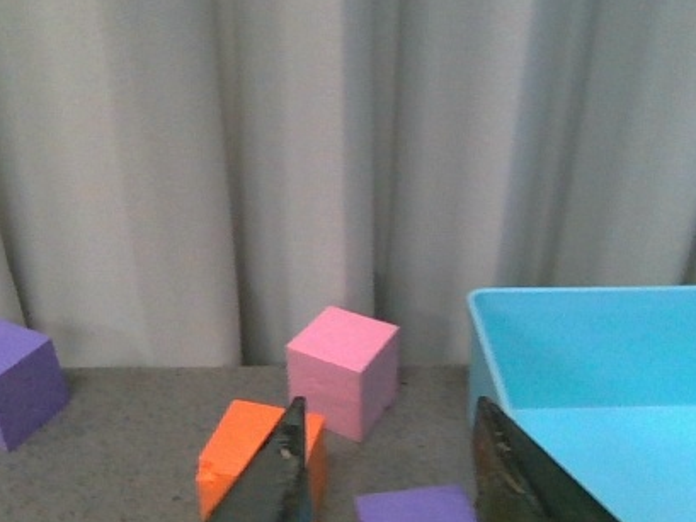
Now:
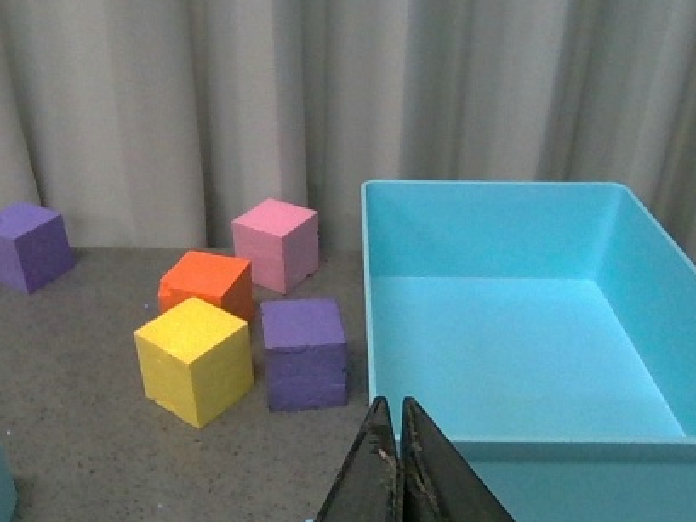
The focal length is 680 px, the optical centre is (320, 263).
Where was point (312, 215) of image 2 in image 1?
[392, 332]
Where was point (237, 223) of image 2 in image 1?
[293, 349]
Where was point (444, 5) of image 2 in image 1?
[561, 49]
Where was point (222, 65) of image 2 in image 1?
[265, 132]
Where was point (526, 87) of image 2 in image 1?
[672, 154]
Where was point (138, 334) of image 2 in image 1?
out of view
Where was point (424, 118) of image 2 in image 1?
[529, 194]
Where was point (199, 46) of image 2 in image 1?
[235, 108]
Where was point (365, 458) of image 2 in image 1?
on the gripper
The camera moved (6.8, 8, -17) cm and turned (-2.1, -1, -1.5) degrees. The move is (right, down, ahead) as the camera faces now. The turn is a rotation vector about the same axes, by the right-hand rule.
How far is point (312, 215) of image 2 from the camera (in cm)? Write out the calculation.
Match in image 1: (392, 332)
Lens distortion: small
With the camera's turn undone = (392, 332) rotated by (2.1, 1, 1.5) degrees = (402, 309)
Disparity in y = 309 - 215 = 94 px
Pixels from centre = 309 - 263 = 46 px
Depth = (focal length × move down - pixels from centre × move ahead) / disparity = (680 × 8 - 46 × (-17)) / 94 = (5440 - (-782)) / 94 = 6222 / 94 = 66.2 cm
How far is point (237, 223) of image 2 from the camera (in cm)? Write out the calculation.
Match in image 1: (293, 349)
Lens distortion: small
With the camera's turn undone = (293, 349) rotated by (2.1, 1, 1.5) degrees = (303, 323)
Disparity in y = 323 - 223 = 100 px
Pixels from centre = 323 - 263 = 60 px
Depth = (focal length × move down - pixels from centre × move ahead) / disparity = (680 × 8 - 60 × (-17)) / 100 = (5440 - (-1020)) / 100 = 6460 / 100 = 64.6 cm
